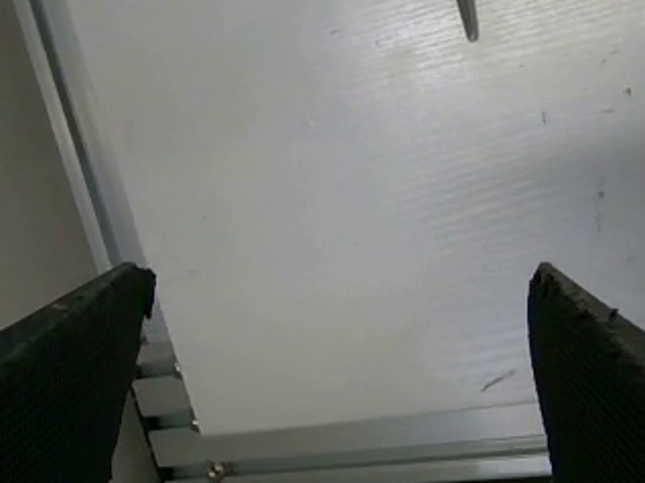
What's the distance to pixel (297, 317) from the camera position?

0.368 m.

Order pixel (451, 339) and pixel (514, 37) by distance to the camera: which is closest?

Pixel (514, 37).

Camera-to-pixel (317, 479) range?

0.389 m.

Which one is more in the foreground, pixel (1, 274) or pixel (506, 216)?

Pixel (506, 216).

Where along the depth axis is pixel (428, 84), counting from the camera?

0.312 m.

